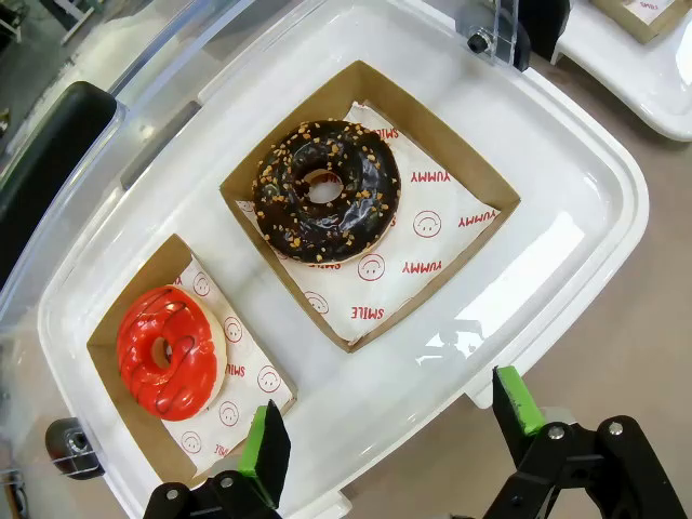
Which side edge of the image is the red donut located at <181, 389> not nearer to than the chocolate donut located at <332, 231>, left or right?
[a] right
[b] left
a
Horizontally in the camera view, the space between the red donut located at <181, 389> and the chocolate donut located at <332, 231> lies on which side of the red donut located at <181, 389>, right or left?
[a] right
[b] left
a
